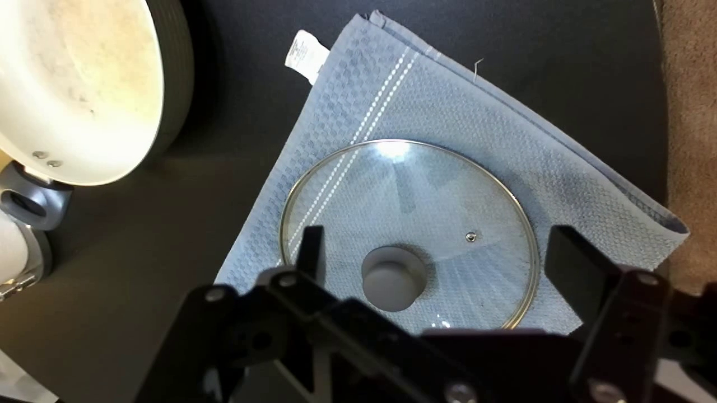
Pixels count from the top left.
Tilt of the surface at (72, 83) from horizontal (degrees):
1°
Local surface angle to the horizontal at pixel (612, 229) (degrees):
32°
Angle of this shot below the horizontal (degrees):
61°
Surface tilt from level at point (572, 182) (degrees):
6°
